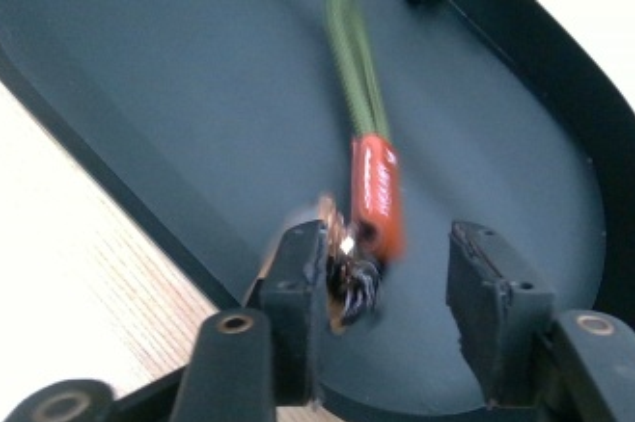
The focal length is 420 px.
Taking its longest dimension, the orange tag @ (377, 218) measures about 0.048 m.
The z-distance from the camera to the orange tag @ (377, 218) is 0.144 m.
